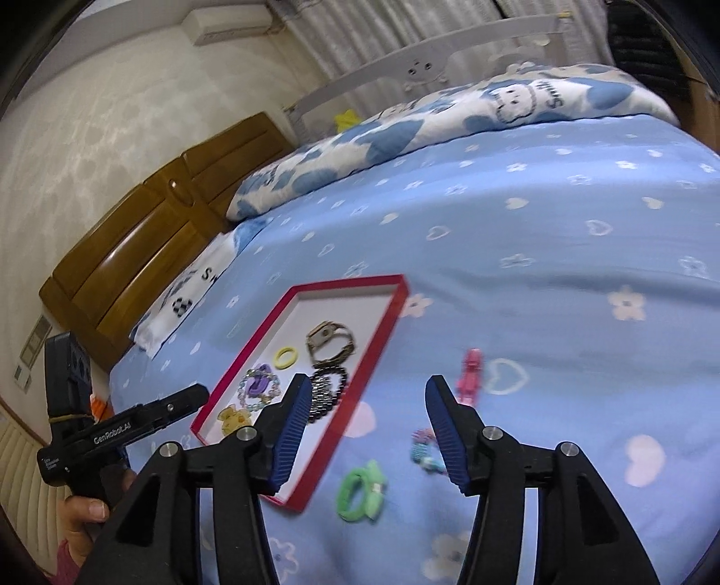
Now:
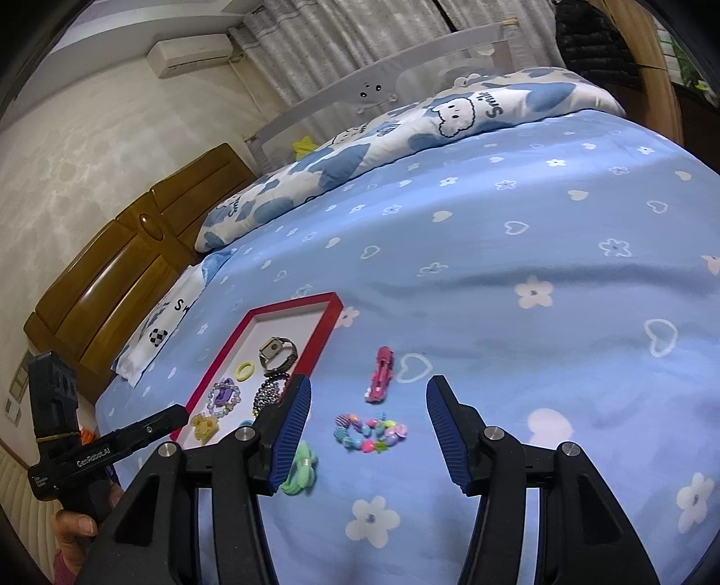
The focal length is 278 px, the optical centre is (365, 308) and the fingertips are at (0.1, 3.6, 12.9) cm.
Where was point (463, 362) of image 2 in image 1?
[561, 375]
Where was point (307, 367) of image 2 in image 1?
[370, 362]
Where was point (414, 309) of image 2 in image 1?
[499, 305]
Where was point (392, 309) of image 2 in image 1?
[473, 302]
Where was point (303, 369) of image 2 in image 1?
[366, 364]
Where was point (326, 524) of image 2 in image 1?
[396, 560]
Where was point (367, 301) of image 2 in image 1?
[441, 289]
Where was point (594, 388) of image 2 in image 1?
[684, 416]
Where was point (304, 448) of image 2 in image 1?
[374, 470]
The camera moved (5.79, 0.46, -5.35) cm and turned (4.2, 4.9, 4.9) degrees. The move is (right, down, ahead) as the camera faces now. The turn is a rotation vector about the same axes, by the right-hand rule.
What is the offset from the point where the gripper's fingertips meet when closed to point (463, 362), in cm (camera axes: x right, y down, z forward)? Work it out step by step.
Match in image 1: (561, 375)
Lens distortion: too large to triangulate
Depth by eye ≈ 24.1 cm
Right of the camera ≈ 9.0 cm
Down from the camera ≈ 4.9 cm
Offset = (right, down, depth) - fingertips = (9.0, 4.9, 24.1) - (0.1, 3.6, 12.9) = (8.9, 1.3, 11.2) cm
Between the fingers? no
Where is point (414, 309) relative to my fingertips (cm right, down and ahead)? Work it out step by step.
Match in image 1: (499, 305)
Lens distortion: too large to triangulate
Depth by eye ≈ 32.7 cm
Right of the camera = (x - centre x) · depth / focal length = (414 - 365) · 32.7 / 278 = 5.8 cm
Down from the camera = (y - centre y) · depth / focal length = (309 - 308) · 32.7 / 278 = 0.1 cm
Offset = (right, down, depth) - fingertips = (5.8, 0.1, 32.7) - (0.1, 3.6, 12.9) = (5.7, -3.5, 19.8) cm
Between the fingers? no
